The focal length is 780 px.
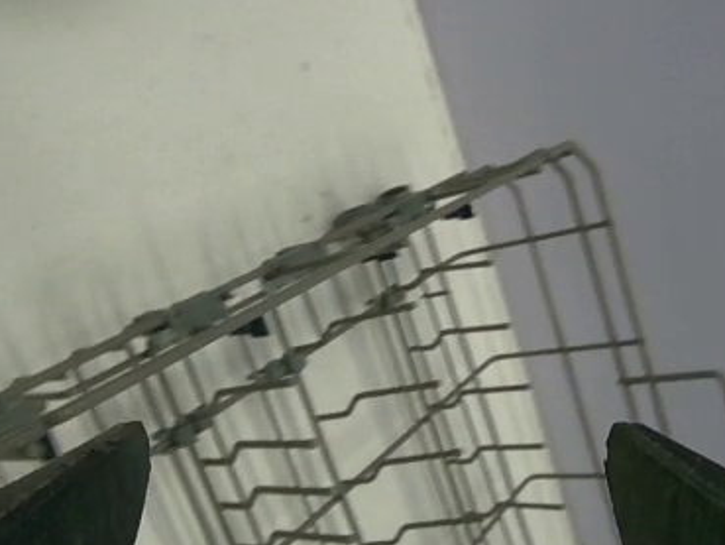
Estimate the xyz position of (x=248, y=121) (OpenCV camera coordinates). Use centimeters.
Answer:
(-7.1, -9.4, 49.4)

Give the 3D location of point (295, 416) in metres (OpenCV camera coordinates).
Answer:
(-0.041, 0.089, 0.475)

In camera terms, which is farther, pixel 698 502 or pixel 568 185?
pixel 568 185

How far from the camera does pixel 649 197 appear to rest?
1.920 feet

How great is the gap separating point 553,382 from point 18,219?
1.530ft

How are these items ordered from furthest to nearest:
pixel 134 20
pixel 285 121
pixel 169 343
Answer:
pixel 285 121 > pixel 134 20 > pixel 169 343

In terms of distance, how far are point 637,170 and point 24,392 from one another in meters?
0.450

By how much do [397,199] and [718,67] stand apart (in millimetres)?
238

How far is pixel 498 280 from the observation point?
67.6 centimetres

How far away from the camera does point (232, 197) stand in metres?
0.476

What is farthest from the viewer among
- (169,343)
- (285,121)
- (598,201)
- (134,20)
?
(598,201)

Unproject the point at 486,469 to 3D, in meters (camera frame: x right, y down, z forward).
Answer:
(0.100, 0.159, 0.612)

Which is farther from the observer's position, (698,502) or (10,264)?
(10,264)

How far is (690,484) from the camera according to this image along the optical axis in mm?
107

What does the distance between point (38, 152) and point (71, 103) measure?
3.5cm

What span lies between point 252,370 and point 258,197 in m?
0.109

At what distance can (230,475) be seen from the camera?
1.427 ft

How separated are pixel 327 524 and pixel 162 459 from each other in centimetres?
12.5

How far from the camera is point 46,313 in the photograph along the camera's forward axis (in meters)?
0.377

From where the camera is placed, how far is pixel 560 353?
64.9 centimetres

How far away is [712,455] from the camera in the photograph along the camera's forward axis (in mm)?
614

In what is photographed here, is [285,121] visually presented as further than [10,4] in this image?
Yes

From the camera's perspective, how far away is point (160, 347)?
35.3 cm
